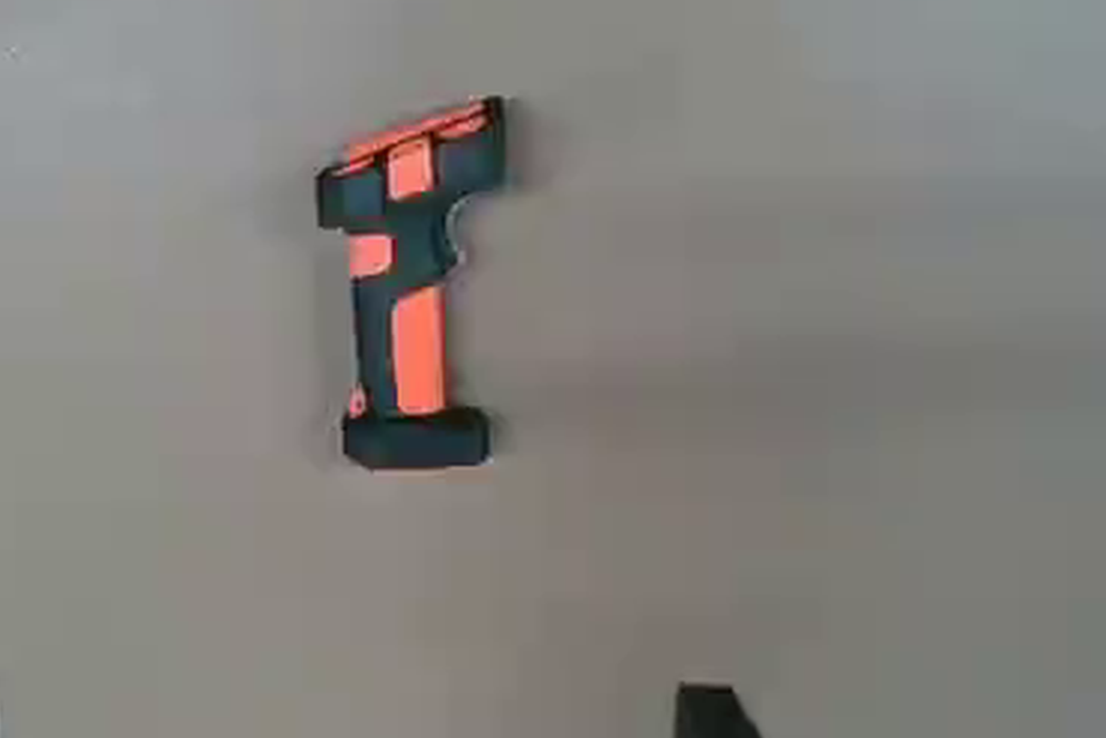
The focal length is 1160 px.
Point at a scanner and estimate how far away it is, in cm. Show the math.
Position in the image: (405, 282)
Edges: (411, 123), (411, 467)
Apparent span = 467 − 123 = 344 px
Real span ≈ 18.0 cm
Distance = focal length × real span ÷ apparent span = 1160 × 18.0 ÷ 344 = 60.7 cm
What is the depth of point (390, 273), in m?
0.595
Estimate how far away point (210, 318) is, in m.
0.641
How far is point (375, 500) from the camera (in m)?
0.659
